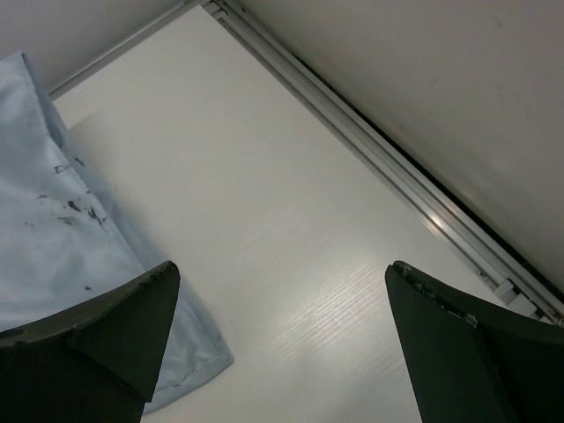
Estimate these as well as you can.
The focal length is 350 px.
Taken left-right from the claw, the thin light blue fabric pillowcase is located 20.3 centimetres left.
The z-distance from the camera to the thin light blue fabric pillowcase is 32.9 centimetres.
